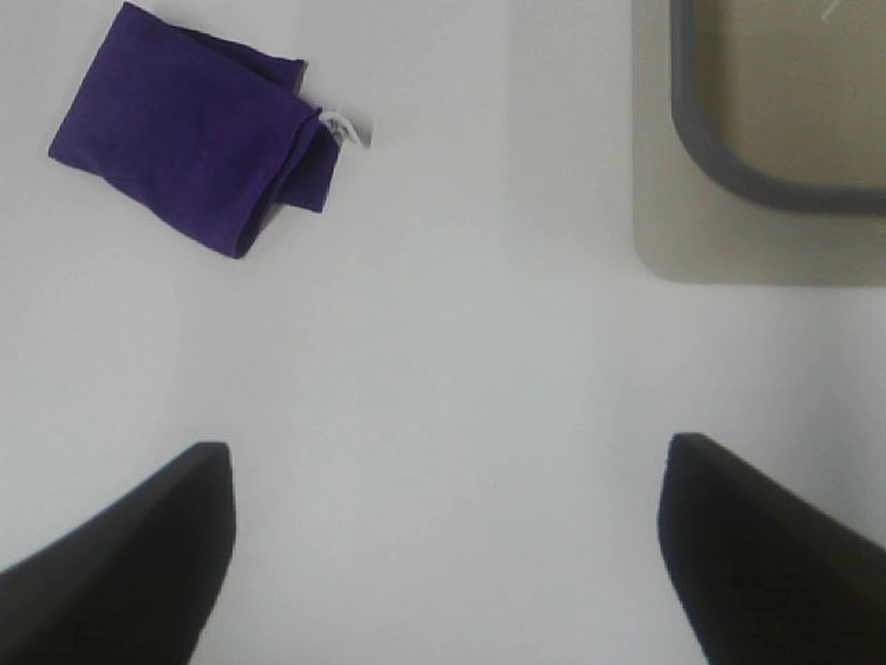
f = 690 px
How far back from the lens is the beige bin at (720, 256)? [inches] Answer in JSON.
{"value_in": 14.6}
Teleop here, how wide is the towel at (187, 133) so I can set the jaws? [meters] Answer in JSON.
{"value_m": 0.195}
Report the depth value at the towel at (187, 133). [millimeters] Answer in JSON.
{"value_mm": 494}
